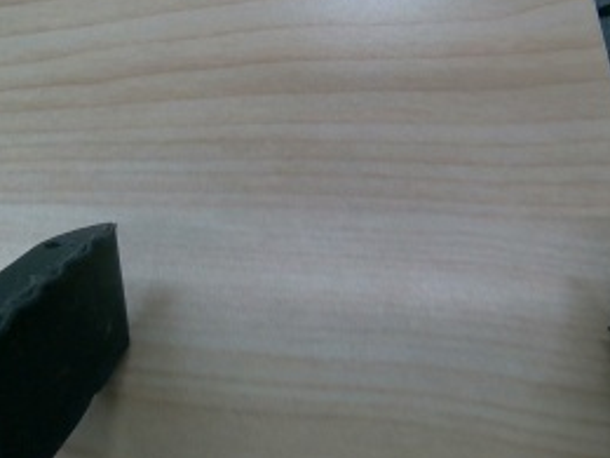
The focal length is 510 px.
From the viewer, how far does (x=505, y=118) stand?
0.384 feet

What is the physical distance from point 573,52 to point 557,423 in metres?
0.089

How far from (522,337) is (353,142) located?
0.180ft

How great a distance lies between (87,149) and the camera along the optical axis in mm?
120

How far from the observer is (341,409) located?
0.094 meters

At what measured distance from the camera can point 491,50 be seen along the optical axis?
0.125 metres

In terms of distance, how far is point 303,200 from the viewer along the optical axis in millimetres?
111

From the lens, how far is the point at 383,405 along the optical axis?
0.308 feet

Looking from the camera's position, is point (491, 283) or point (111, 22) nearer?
point (491, 283)

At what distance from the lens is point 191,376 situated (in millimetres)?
98

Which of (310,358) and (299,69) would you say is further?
(299,69)

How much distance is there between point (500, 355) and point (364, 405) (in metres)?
0.028

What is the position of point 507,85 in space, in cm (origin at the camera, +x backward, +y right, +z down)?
(-12.0, 4.9, -3.5)

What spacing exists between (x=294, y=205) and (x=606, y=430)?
7.3 centimetres

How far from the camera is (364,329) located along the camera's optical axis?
0.326ft

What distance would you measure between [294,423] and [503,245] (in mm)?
55

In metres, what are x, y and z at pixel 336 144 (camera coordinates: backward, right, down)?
(-0.116, 0.007, -0.019)

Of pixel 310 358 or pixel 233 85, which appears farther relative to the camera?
pixel 233 85

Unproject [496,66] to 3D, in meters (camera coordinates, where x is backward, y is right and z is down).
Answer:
(-0.123, 0.048, -0.040)

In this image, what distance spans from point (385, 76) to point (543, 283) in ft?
0.198

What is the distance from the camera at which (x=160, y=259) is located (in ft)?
0.353
